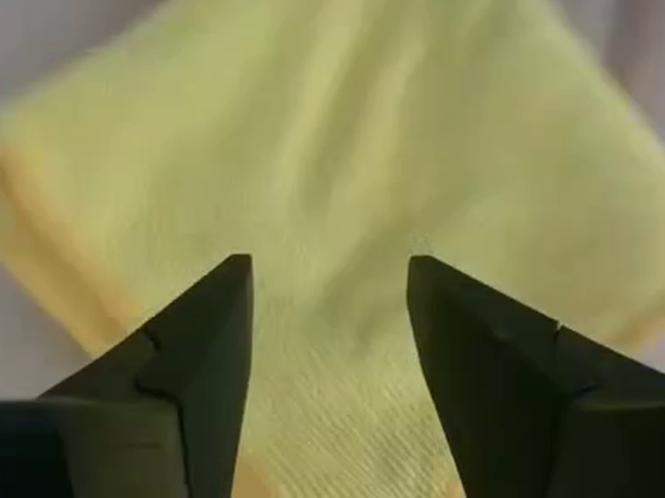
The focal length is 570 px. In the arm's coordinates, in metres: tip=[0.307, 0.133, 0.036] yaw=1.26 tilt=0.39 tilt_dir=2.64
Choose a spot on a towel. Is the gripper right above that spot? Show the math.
Towel: pixel (345, 98)
Going straight down, the gripper lands at: (322, 260)
Gap right in the picture ≈ 0.006 m
Gap up in the picture ≈ 0.044 m
Picture right, in the arm's axes = (cos(yaw), sin(yaw)) = (cos(1.26), sin(1.26)) = (0.306, 0.952)
Picture up, in the arm's axes = (-sin(yaw), cos(yaw)) = (-0.952, 0.306)
Move = gap right × picture right + gap up × picture up = 0.006 × (0.306, 0.952) + 0.044 × (-0.952, 0.306) = (-0.040, 0.019) m
Goal = tip + move = (0.307, 0.133) + (-0.040, 0.019) = (0.267, 0.152) m
Length of the move = √((-0.040)² + 0.019²) = 0.044 m
Lined up (within 0.02 m)? 0.044 ≥ 0.02, so no
